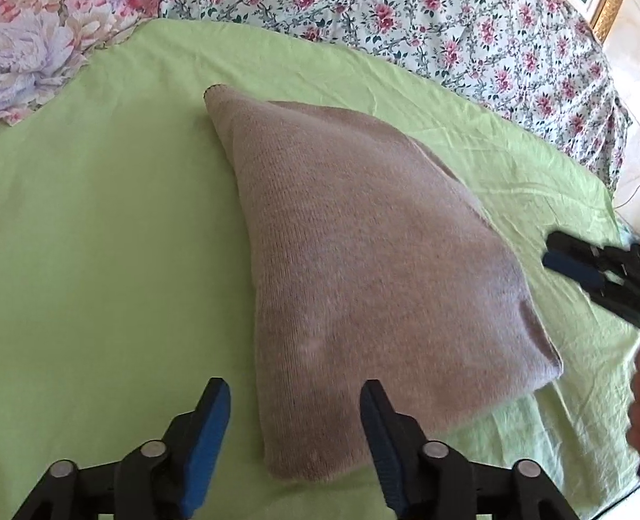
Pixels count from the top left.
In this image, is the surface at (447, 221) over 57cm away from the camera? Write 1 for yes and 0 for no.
0
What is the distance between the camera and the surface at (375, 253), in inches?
The surface at (375, 253) sits 7.1in from the camera.
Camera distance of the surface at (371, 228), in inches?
The surface at (371, 228) is at a depth of 7.5in.
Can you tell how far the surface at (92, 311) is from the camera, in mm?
In camera coordinates, the surface at (92, 311) has a depth of 155mm.
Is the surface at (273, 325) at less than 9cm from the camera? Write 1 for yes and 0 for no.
0
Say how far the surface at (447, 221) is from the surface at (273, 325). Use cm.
A string stretched from the surface at (447, 221) to the surface at (273, 325) would measure 15.6cm.
